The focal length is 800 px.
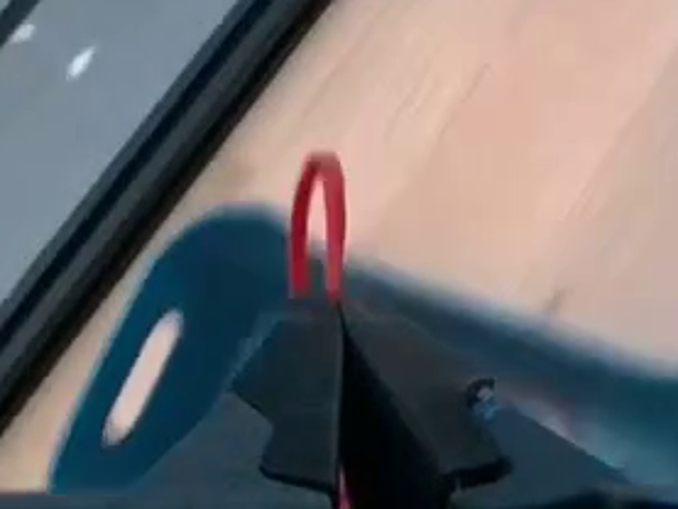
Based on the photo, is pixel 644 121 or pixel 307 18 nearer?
pixel 644 121

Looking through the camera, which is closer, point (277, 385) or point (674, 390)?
point (277, 385)

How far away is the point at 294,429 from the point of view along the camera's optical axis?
6.8cm

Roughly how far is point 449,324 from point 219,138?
0.373 feet

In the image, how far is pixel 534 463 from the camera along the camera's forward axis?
6.4 centimetres

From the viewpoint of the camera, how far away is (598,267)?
0.23 meters

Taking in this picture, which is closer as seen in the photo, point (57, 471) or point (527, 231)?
point (57, 471)

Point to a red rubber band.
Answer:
(314, 223)

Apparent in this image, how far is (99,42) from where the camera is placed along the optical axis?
56.22 inches

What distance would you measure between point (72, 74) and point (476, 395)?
1.48 m

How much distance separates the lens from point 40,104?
1419 millimetres

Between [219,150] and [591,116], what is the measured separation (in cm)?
12.5

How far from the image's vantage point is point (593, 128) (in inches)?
9.80

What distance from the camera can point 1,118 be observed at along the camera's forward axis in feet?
4.70

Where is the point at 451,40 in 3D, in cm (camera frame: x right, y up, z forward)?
(3.8, 7.4, 27.2)

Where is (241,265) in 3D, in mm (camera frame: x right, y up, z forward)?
(-28, -3, 222)

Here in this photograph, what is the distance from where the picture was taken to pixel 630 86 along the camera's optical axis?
25.1 centimetres

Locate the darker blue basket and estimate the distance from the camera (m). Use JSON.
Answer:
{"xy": [189, 338], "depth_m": 0.224}

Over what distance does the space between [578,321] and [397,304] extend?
0.05m
